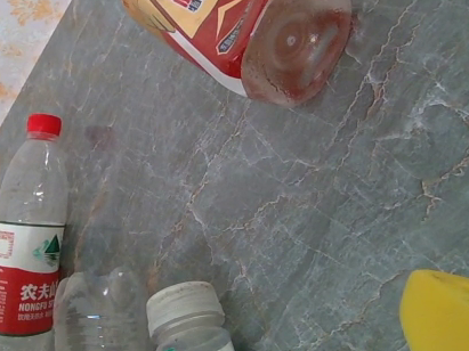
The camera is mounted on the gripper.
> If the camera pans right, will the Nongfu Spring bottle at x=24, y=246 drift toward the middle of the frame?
No.
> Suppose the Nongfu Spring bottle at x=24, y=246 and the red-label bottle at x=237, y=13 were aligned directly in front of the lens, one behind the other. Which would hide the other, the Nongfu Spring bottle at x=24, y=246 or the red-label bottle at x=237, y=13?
The red-label bottle.
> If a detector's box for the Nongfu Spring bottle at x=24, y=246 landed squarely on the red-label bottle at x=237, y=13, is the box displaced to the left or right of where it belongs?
Right.
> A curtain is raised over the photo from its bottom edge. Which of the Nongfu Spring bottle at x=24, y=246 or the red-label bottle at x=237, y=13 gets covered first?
The Nongfu Spring bottle.
